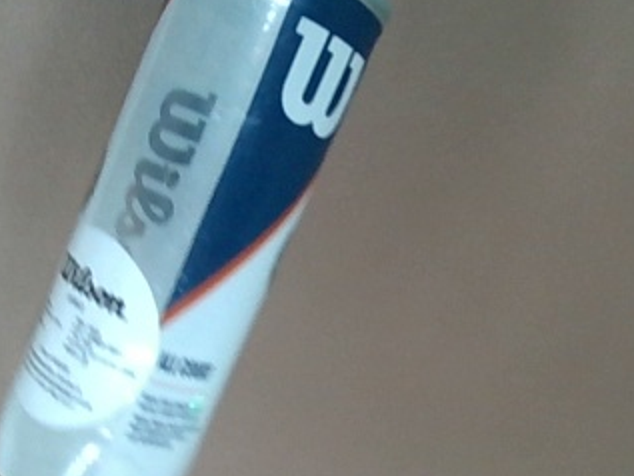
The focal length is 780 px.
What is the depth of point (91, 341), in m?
0.264
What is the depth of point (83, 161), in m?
0.310
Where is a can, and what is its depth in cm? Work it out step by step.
Pixel: (179, 223)
Endpoints: (88, 195), (272, 268)
Size in pixels = sqrt((272 - 88)**2 + (268 - 195)**2) = 198 px
True size ~ 6.9 cm
Distance from the camera = focal length * true size / size in pixels = 780 * 6.9 / 198 = 27.2 cm
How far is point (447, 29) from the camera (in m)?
0.326
